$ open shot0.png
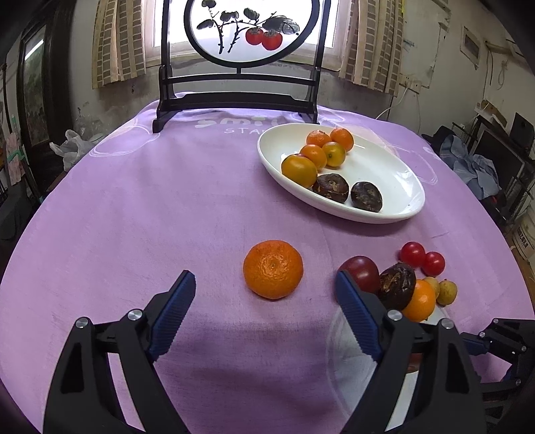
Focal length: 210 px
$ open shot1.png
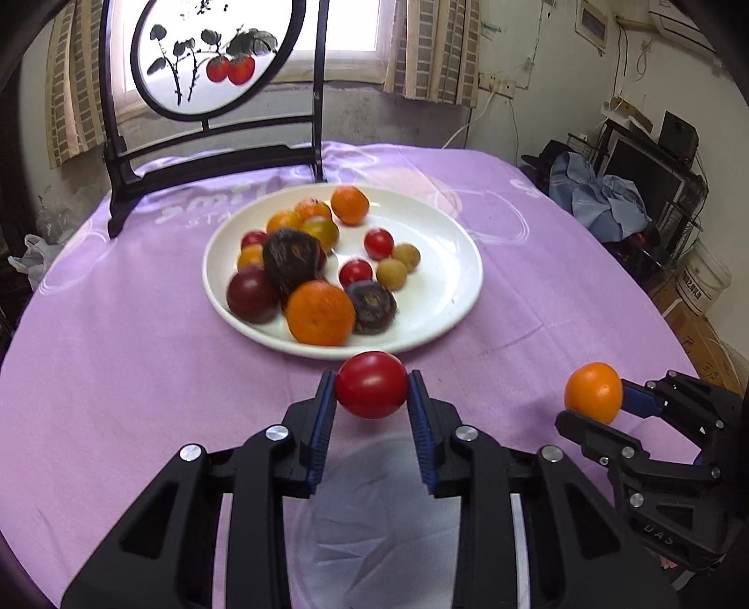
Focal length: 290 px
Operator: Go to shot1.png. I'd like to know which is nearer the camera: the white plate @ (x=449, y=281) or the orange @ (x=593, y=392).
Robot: the orange
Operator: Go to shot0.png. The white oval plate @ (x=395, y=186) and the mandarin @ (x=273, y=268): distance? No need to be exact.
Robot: about 256 mm
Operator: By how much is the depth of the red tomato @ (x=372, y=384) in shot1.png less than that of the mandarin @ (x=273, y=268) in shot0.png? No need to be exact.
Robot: 31 mm
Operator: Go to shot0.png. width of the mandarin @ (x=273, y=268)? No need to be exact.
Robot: about 43 mm
